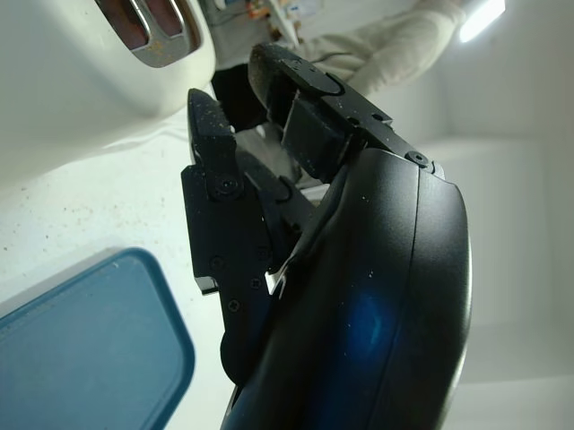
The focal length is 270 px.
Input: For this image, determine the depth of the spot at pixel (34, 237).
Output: 0.18 m
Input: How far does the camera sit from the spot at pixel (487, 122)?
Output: 2.61 m
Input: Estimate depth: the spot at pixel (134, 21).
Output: 0.12 m
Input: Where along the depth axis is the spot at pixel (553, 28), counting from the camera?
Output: 2.13 m
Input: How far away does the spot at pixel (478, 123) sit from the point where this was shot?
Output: 2.64 m
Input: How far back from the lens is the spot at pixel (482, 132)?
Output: 2.65 m
